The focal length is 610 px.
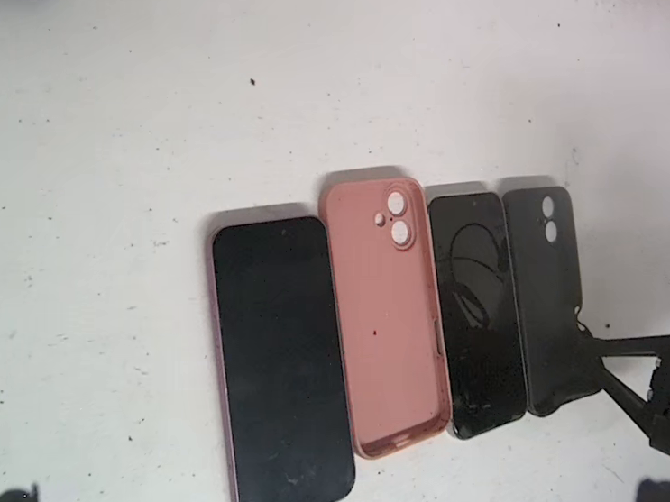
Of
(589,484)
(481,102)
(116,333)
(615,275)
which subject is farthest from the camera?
(615,275)

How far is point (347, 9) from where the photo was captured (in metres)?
0.381

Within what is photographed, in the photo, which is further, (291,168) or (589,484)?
(589,484)

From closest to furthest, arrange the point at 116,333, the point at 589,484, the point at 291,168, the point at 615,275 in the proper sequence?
the point at 116,333
the point at 291,168
the point at 589,484
the point at 615,275

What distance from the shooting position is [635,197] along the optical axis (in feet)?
1.772

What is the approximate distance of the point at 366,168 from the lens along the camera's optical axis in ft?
1.252

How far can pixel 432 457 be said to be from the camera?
1.296 ft

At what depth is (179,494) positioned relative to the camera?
12.20 inches

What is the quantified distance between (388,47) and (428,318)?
16.9cm

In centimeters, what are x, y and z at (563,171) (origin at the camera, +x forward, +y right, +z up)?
(48.7, 18.5, 6.3)

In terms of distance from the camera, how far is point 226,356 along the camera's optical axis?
321 millimetres

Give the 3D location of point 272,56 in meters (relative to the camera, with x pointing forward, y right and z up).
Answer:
(0.350, -0.037, 0.110)

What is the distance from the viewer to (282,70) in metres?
0.352

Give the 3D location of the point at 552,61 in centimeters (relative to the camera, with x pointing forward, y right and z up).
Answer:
(49.2, 18.2, 15.0)

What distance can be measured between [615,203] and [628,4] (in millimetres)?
193

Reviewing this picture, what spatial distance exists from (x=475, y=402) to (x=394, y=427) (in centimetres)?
6.5

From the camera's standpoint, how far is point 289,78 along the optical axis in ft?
1.164

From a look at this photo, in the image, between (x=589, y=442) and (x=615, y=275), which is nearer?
(x=589, y=442)

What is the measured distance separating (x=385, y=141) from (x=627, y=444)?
0.312 meters

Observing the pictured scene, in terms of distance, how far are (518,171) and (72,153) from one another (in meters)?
0.314

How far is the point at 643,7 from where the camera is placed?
22.75 inches

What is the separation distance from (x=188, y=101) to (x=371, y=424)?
0.202 m

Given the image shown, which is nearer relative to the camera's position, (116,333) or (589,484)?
(116,333)
